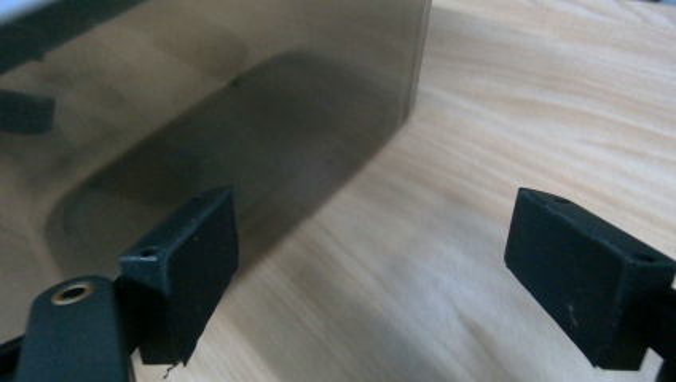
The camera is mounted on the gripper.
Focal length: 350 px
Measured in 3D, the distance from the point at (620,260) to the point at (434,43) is 206 mm.
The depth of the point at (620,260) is 62 mm.
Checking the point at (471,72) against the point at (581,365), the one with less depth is the point at (581,365).
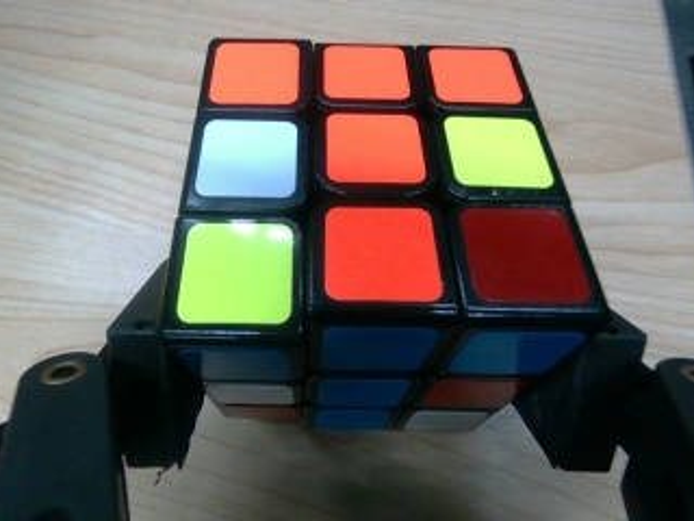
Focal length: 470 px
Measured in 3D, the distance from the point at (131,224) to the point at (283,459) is 82 mm.
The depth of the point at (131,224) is 138 mm.
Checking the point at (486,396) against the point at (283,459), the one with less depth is the point at (486,396).
